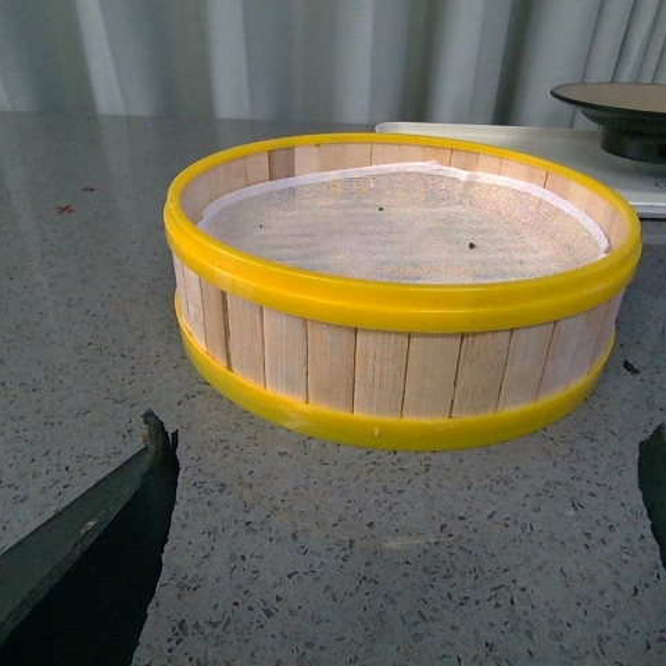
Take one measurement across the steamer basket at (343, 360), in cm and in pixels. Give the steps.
True size: about 17.8 cm
Edges: (177, 275), (618, 309)
Size in pixels = sqrt((618 - 177)^2 + (309 - 275)^2) = 442 px
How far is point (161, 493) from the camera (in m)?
0.09
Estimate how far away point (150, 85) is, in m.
0.70
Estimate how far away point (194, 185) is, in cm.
27.3
